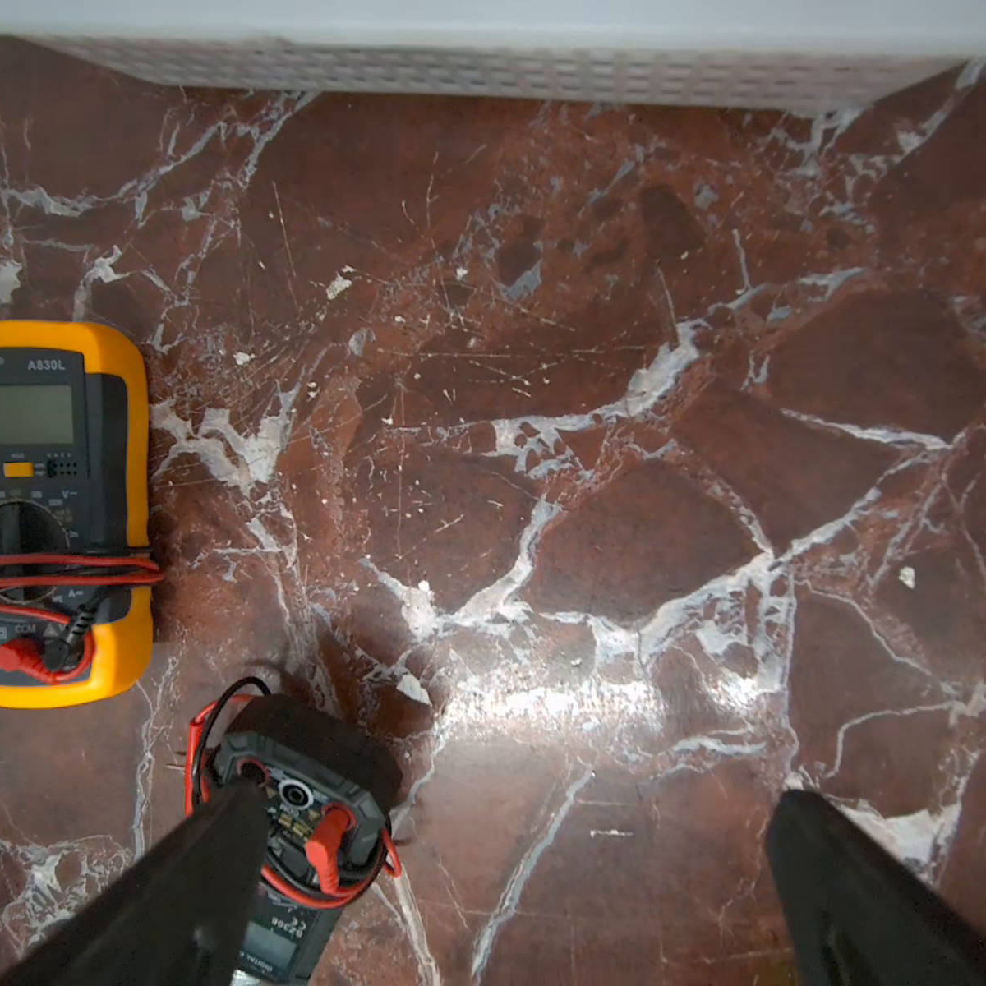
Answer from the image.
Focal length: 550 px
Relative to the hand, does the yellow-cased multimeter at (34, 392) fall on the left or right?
Left, I think.
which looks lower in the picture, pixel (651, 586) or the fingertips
In the picture, the fingertips appear lower than pixel (651, 586).
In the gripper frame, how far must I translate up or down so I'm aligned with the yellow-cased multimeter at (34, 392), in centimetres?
Go 2.6 centimetres up.
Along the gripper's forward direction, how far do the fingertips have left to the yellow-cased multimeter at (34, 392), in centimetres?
Roughly 14.4 centimetres.
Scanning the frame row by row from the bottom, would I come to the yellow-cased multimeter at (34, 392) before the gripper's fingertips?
No.
